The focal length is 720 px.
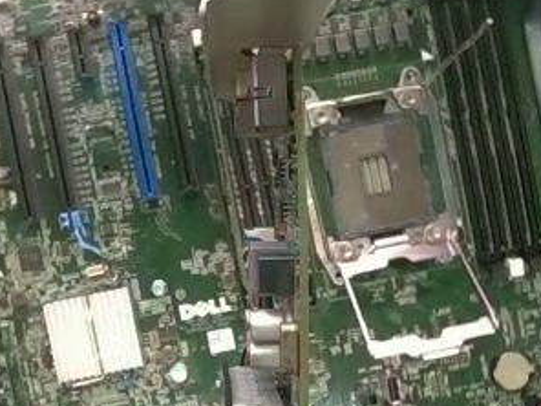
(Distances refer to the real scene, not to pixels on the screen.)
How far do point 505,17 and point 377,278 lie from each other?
151mm

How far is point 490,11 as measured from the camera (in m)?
0.39

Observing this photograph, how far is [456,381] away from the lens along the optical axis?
0.38 meters

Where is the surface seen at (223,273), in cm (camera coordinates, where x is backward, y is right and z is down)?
(-36.9, -2.4, 3.6)

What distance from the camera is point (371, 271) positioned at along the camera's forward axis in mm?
375

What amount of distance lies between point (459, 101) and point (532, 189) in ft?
0.19

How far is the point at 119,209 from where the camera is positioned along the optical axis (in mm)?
366

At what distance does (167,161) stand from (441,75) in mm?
148

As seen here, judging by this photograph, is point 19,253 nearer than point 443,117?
Yes

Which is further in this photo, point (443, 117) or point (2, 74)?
point (443, 117)

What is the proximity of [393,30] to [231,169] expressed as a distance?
110 millimetres

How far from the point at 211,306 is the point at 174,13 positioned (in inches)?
5.95

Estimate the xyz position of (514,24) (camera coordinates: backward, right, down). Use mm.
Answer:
(-389, 126, -92)

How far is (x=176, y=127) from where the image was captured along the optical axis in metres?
0.36

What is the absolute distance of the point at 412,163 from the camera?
0.38m

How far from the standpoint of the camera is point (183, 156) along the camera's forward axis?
1.208ft

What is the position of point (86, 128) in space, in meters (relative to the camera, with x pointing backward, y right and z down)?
(-0.367, -0.094, -0.038)

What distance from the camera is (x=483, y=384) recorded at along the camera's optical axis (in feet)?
1.24

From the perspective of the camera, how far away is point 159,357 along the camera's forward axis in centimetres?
36.4

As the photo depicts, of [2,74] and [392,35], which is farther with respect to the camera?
[392,35]

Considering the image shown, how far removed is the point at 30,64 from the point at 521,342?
293mm
